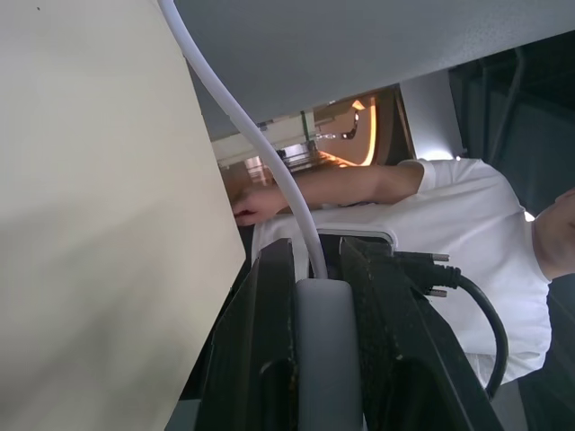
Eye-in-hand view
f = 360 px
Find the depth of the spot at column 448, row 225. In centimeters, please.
69.5 centimeters

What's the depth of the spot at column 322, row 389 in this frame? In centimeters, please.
6.7 centimeters

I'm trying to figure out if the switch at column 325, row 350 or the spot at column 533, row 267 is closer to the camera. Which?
the switch at column 325, row 350

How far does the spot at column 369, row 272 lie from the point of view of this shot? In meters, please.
0.074 meters

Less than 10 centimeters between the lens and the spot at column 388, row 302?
yep

